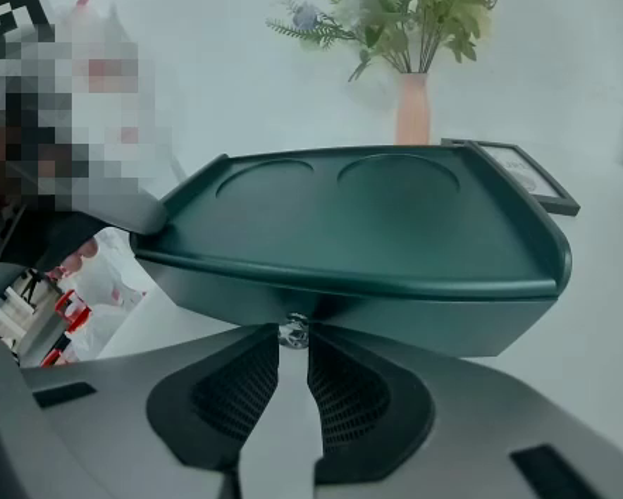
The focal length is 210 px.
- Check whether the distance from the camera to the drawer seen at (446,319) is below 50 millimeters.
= Nope
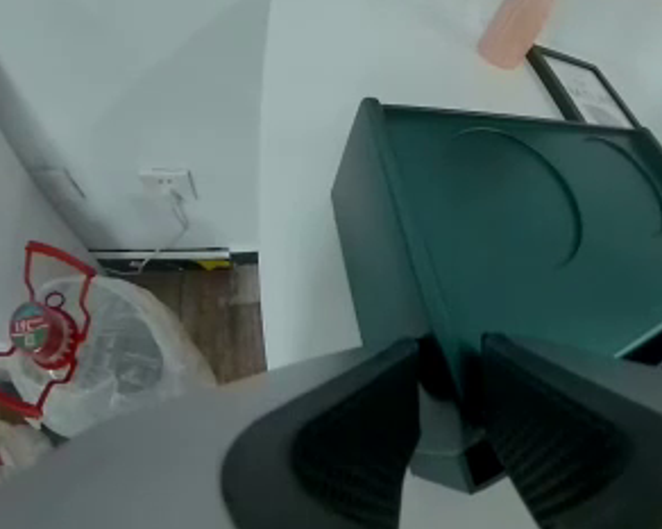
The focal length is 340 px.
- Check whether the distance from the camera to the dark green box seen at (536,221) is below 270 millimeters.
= Yep
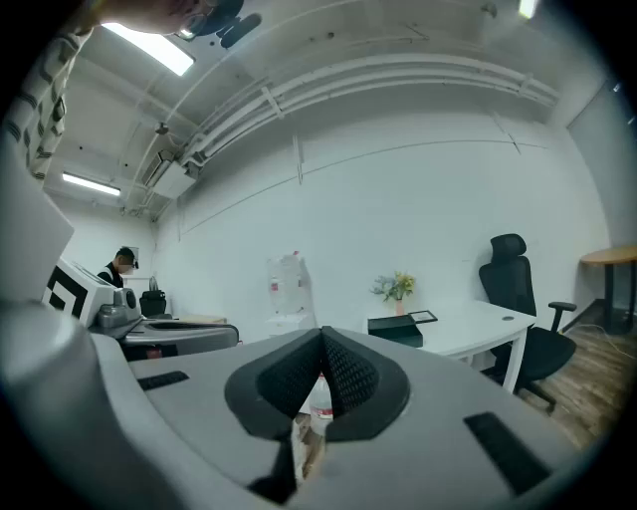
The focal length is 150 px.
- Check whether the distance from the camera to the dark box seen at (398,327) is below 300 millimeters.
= Nope
